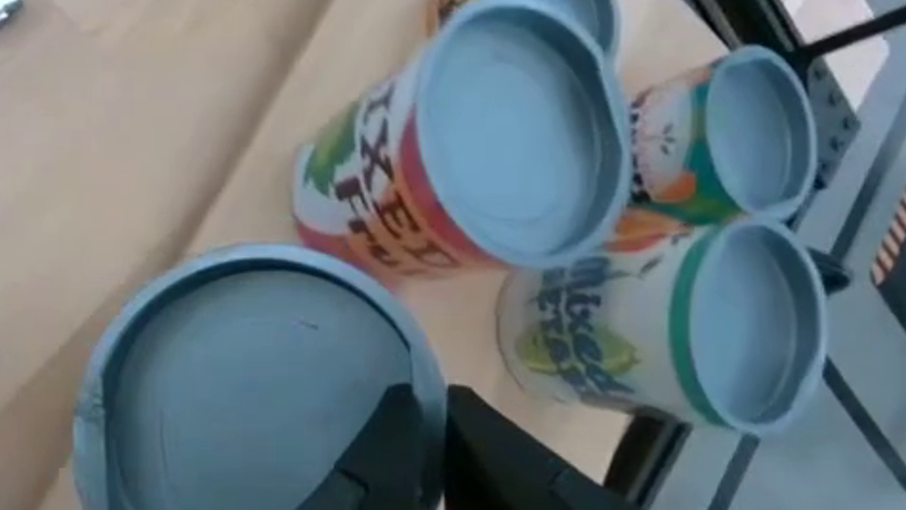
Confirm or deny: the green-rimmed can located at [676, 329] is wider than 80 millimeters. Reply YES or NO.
NO
